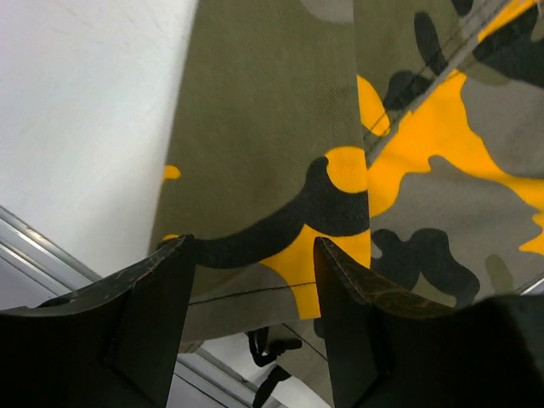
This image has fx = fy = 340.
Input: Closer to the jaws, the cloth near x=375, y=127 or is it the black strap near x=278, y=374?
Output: The cloth
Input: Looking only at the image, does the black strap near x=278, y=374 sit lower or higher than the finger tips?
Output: Lower
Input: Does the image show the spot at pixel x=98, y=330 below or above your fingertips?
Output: Below
